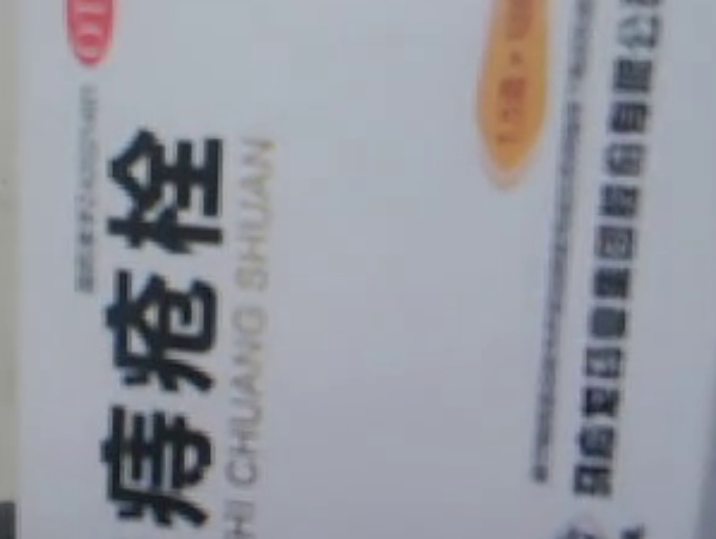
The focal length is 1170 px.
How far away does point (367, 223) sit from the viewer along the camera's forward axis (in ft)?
0.303

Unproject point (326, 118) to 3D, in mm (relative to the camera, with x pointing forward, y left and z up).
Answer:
(91, 2, 12)

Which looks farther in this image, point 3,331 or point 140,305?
point 3,331

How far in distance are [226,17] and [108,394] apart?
3.2cm

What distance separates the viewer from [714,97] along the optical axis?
0.290ft

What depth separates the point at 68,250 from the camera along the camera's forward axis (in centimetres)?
9.7

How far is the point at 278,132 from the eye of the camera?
92mm

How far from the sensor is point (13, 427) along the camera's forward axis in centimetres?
25.0

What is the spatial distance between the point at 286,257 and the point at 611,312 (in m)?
0.026

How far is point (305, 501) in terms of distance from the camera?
9.6cm

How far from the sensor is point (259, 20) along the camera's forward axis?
9.1cm

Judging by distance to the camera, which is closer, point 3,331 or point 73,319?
point 73,319

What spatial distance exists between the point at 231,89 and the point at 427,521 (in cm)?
3.8

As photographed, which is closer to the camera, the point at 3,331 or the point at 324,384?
the point at 324,384

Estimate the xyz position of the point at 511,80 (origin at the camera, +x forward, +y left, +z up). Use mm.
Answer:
(89, -12, 14)

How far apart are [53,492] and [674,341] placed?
0.172ft

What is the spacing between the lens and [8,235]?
0.804ft

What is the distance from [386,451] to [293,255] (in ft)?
0.058

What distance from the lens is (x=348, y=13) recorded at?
0.090 m

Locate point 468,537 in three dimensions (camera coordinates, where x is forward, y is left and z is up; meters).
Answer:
(0.095, -0.009, -0.022)
